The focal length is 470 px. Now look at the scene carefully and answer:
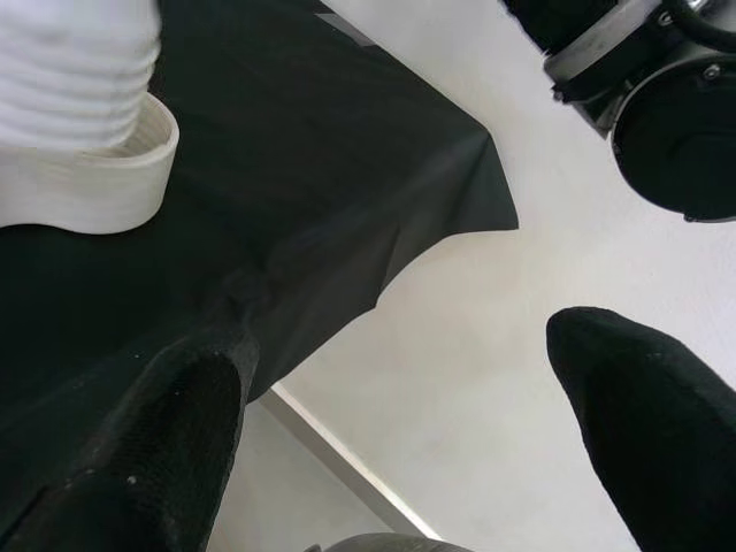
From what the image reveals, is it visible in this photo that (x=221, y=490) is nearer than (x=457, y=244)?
Yes

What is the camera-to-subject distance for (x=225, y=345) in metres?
0.085

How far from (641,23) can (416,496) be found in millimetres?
897

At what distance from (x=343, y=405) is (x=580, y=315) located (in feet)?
2.694

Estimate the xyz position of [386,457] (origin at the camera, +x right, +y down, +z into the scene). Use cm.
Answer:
(2.8, 34.4, 88.8)

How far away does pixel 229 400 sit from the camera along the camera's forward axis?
0.084 m

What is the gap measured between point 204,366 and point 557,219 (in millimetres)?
543

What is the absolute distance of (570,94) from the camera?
208mm

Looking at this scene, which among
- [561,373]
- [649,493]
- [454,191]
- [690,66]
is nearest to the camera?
[649,493]

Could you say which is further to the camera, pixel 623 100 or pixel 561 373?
pixel 623 100

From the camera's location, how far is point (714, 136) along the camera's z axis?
17.2 cm

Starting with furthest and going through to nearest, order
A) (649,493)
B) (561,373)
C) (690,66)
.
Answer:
(690,66)
(561,373)
(649,493)

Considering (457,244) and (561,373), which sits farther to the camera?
(457,244)

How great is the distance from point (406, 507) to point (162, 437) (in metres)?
0.970

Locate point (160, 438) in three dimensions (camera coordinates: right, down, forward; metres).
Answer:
(-0.029, 0.022, 0.064)

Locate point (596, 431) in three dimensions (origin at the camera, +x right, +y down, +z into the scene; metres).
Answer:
(0.039, 0.027, 0.082)

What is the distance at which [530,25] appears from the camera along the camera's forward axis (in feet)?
0.688

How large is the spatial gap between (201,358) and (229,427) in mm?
16

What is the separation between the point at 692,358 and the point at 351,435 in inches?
34.92

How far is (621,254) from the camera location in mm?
530

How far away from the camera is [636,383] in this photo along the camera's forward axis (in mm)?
74

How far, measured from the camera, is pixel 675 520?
6.4 centimetres

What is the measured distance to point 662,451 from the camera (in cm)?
6.7
